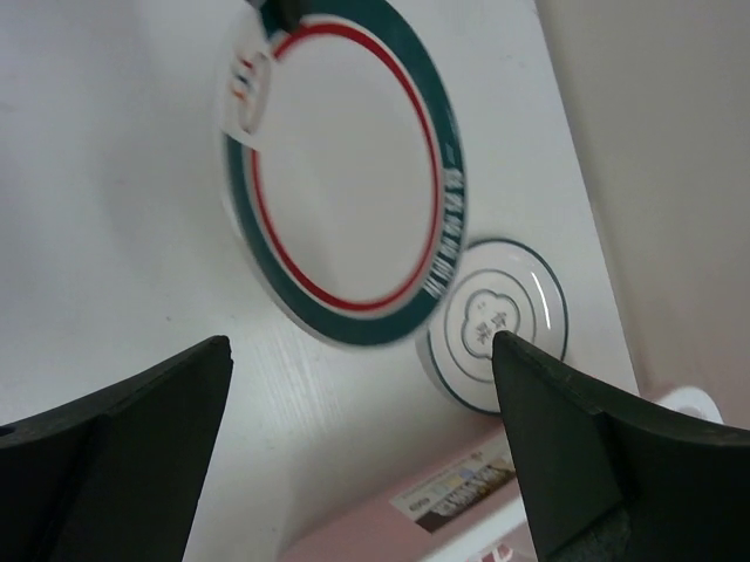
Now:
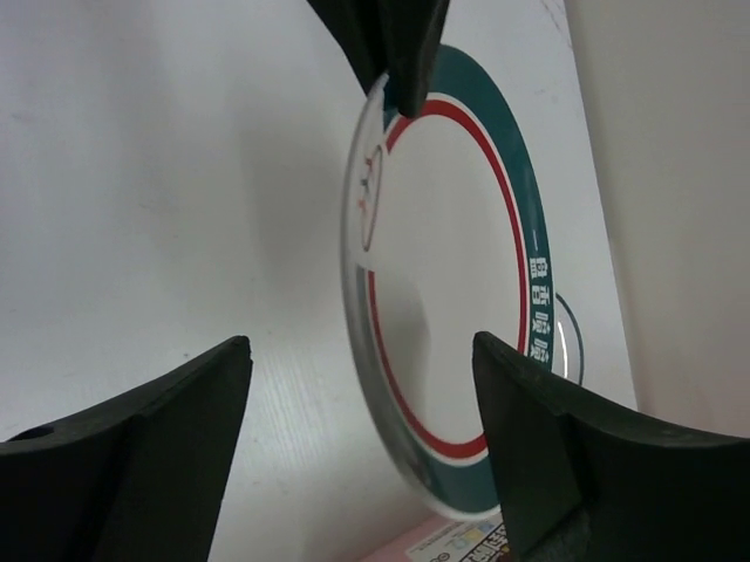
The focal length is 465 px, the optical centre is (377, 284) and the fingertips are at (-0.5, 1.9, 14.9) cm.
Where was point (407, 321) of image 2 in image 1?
[306, 226]
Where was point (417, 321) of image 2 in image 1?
[314, 228]
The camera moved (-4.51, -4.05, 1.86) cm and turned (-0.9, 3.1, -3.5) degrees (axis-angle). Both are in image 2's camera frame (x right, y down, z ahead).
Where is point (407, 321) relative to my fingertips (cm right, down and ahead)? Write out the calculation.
Same point in image 1: (306, 226)
Lens distortion: small
With the camera's turn undone = (306, 226) rotated by (0.9, -3.1, 3.5) degrees = (284, 213)
Disparity in x = 284 - 407 = -123 px
Pixels from centre = 284 - 377 = -93 px
Depth = (focal length * move right - pixels from centre * move ahead) / disparity = (465 * (-4.51) - (-93) * 1.86) / (-123) = (-2097.15 - (-172.98)) / (-123) = -1924.17 / (-123) = 15.6 cm
Right of the camera = (x - centre x) * depth / focal length = (407 - 377) * 15.6 / 465 = 1.0 cm
Down from the camera = (y - centre y) * depth / focal length = (321 - 284) * 15.6 / 465 = 1.2 cm
From the fingertips = (right, down, depth) - fingertips = (1.0, 1.2, 15.6) - (-0.5, 1.9, 14.9) = (1.5, -0.7, 0.7) cm
Would closing now pinch that exact spot? maybe
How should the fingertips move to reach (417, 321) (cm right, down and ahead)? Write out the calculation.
Same point in image 1: (314, 228)
Lens distortion: small
With the camera's turn undone = (314, 228) rotated by (0.9, -3.1, 3.5) degrees = (292, 215)
Disparity in x = 292 - 417 = -125 px
Pixels from centre = 292 - 377 = -85 px
Depth = (focal length * move right - pixels from centre * move ahead) / disparity = (465 * (-4.51) - (-85) * 1.86) / (-125) = (-2097.15 - (-158.1)) / (-125) = -1939.05 / (-125) = 15.5 cm
Right of the camera = (x - centre x) * depth / focal length = (417 - 377) * 15.5 / 465 = 1.3 cm
Down from the camera = (y - centre y) * depth / focal length = (321 - 284) * 15.5 / 465 = 1.2 cm
From the fingertips = (right, down, depth) - fingertips = (1.3, 1.2, 15.5) - (-0.5, 1.9, 14.9) = (1.8, -0.7, 0.6) cm
Would closing now pinch that exact spot? maybe
